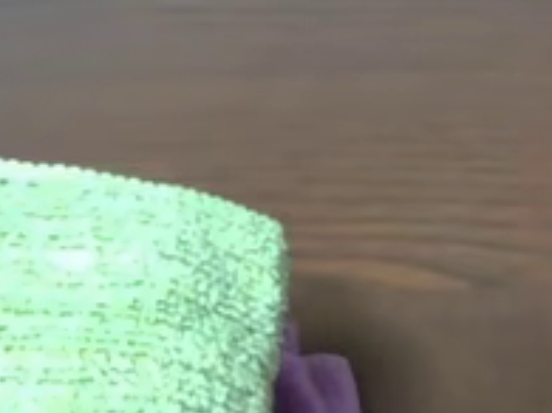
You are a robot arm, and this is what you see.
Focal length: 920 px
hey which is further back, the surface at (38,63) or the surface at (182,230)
the surface at (38,63)

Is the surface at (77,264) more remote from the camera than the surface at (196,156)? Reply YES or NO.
NO

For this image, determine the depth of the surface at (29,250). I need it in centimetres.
19.1 cm

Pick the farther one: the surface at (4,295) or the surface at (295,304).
the surface at (295,304)

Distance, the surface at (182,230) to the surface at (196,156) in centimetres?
22.3 cm

